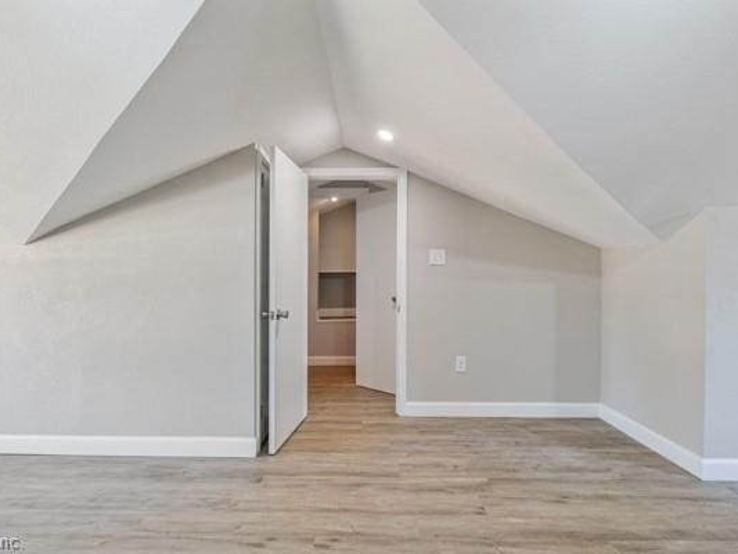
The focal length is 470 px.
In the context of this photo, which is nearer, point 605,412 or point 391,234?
point 605,412

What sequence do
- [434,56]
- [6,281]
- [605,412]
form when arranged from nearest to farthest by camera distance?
[434,56] → [6,281] → [605,412]

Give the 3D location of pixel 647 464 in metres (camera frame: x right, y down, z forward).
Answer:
(1.59, 1.07, 2.72)

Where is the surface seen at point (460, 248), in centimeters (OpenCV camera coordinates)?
(72, -23, 372)

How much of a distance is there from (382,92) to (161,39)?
1.21 metres

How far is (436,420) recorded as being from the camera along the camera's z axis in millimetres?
3553

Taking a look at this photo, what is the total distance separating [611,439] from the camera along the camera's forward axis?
3133mm

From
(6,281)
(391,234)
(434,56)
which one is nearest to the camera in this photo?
(434,56)

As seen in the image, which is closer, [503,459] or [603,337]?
[503,459]

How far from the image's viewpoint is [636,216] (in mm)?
2654

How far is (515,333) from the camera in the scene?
12.1 ft

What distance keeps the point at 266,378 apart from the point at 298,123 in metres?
1.68

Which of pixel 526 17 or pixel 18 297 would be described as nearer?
pixel 526 17

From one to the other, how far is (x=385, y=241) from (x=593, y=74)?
291 cm

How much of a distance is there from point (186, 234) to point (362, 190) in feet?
7.50

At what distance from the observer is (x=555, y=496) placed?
2.31 meters

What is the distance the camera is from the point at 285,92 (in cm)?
252

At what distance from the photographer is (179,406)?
2.80 meters

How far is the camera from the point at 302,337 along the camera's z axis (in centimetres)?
338

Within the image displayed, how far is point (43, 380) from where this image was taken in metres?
2.76

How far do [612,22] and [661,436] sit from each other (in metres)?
2.42

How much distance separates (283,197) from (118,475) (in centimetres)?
183

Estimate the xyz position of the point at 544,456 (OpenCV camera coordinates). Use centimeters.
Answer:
(105, 107, 282)
